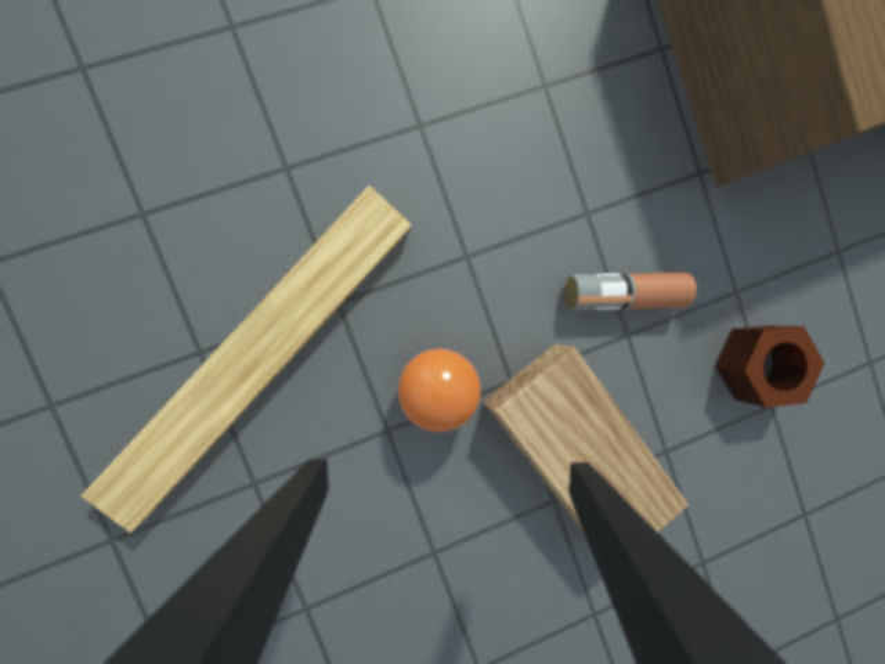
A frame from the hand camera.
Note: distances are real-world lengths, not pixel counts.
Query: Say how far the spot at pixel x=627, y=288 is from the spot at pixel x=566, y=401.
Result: 2.0 inches.
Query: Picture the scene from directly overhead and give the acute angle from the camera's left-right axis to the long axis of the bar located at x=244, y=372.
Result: 48 deg.
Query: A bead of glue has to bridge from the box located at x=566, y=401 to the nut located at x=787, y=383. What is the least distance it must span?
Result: 2.0 inches.
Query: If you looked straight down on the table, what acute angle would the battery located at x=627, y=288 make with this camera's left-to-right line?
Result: 1 deg.
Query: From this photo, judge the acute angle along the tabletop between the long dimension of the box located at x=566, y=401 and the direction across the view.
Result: 53 deg.
